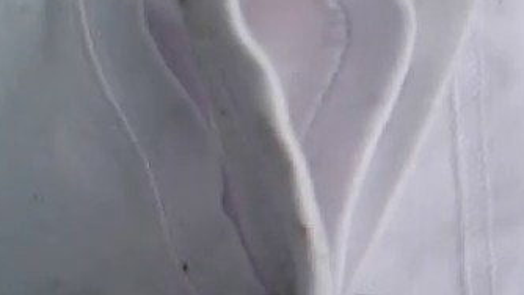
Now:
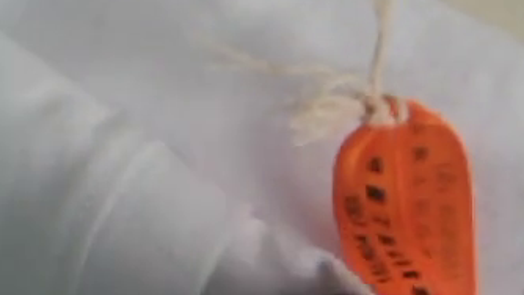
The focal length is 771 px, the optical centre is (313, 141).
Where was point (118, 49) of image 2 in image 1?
out of view
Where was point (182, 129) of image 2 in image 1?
out of view
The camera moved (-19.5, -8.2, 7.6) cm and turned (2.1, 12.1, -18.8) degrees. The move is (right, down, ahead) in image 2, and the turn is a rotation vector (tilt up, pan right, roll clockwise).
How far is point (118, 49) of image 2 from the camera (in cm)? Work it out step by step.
Same point in image 1: out of view, so can't triangulate
Depth by eye ~ 14.6 cm
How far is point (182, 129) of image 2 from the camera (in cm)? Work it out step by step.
Same point in image 1: out of view, so can't triangulate
Depth by eye ~ 14.4 cm
